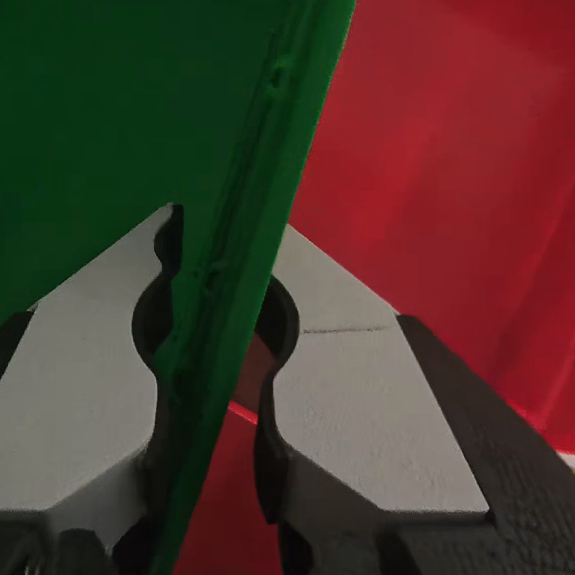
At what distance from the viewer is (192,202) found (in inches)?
7.13

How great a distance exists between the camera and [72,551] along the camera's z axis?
0.191ft

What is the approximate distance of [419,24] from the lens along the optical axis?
0.340 m

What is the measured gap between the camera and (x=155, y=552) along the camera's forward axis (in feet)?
0.323

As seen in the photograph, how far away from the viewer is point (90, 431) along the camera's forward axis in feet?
0.236
